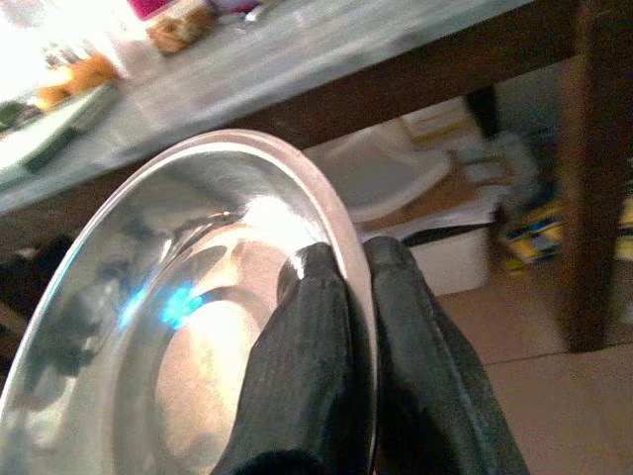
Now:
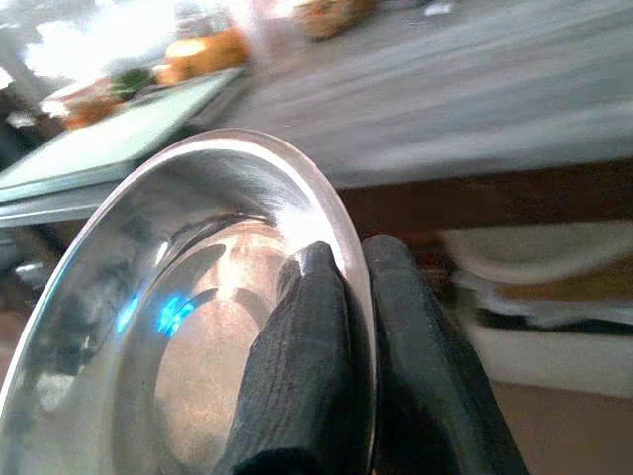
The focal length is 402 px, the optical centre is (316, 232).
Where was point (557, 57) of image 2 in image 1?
[308, 37]
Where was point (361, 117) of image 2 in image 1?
[196, 96]
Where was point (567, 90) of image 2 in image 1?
[306, 54]
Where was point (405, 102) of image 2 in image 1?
[223, 81]
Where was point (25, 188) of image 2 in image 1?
out of view
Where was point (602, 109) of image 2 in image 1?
[318, 60]
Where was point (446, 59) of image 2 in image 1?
[253, 50]
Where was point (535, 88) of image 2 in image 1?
[293, 57]
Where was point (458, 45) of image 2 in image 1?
[262, 39]
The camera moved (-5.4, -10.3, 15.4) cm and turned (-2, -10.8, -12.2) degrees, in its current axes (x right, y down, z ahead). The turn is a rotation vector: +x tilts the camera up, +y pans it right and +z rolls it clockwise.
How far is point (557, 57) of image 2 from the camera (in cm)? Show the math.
Match in image 1: (308, 37)
Lens distortion: small
With the camera's turn undone = (308, 37) rotated by (2, 10.8, 12.2) degrees = (430, 26)
Disparity in x = 430 - 557 = -127 px
Pixels from centre = 430 - 316 = 114 px
Depth = (focal length * move right - pixels from centre * move ahead) / disparity = (402 * (-5.4) - 114 * 15.4) / (-127) = (-2170.8 - 1755.6) / (-127) = -3926.4 / (-127) = 30.9 cm
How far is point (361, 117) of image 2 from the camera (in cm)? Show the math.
Match in image 1: (196, 96)
Lens distortion: small
With the camera's turn undone = (196, 96) rotated by (2, 10.8, 12.2) degrees = (305, 71)
Disparity in x = 305 - 361 = -56 px
Pixels from centre = 305 - 316 = -11 px
Depth = (focal length * move right - pixels from centre * move ahead) / disparity = (402 * (-5.4) - (-11) * 15.4) / (-56) = (-2170.8 - (-169.4)) / (-56) = -2001.4 / (-56) = 35.7 cm
